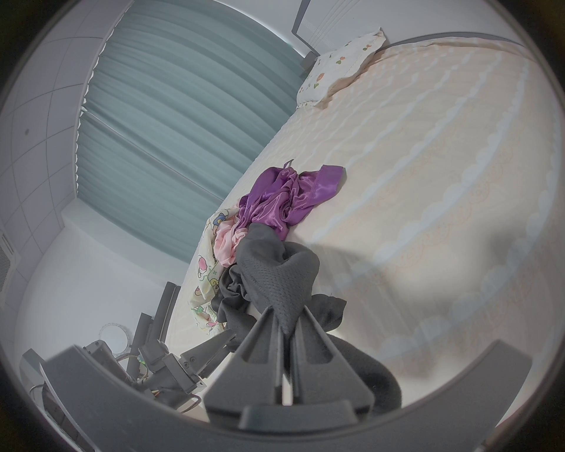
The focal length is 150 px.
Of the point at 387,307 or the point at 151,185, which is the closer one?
the point at 387,307

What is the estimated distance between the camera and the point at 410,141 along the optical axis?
14.5cm

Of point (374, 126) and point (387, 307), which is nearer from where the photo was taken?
point (387, 307)

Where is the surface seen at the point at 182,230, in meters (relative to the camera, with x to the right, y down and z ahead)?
(-1.489, 0.062, 2.046)

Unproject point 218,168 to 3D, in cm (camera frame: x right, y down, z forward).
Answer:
(-69.3, -63.8, 154.0)

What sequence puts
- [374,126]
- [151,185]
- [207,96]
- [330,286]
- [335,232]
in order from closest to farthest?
1. [330,286]
2. [335,232]
3. [374,126]
4. [207,96]
5. [151,185]

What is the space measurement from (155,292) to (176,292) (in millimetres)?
450

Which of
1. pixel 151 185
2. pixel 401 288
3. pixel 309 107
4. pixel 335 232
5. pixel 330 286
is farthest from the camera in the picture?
pixel 151 185

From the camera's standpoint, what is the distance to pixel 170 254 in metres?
2.344

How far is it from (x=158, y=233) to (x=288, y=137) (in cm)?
247.4

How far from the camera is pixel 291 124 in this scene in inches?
30.25

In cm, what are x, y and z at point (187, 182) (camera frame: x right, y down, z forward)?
(-112.5, -52.6, 158.9)

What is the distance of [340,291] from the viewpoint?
14.3 cm

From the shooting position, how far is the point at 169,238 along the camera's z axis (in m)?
2.116

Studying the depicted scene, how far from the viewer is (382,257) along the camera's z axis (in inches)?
4.93

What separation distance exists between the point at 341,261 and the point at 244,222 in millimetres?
203

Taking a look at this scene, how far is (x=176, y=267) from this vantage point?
7.598ft

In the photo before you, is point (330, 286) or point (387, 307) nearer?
point (387, 307)

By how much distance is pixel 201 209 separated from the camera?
6.078 ft

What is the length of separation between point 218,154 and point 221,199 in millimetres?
544

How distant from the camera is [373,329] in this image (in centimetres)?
9.9

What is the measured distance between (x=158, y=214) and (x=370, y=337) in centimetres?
253.4

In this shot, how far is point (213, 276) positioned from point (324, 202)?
259 millimetres
